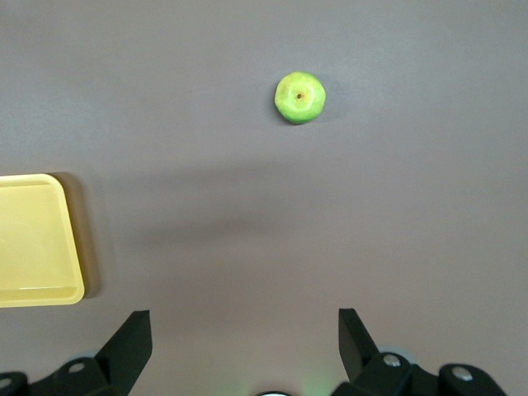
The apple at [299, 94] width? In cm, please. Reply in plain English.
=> In reality, the apple at [299, 94] is 7.5 cm wide.
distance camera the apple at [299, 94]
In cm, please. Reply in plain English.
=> The camera is separated from the apple at [299, 94] by 48.8 cm.
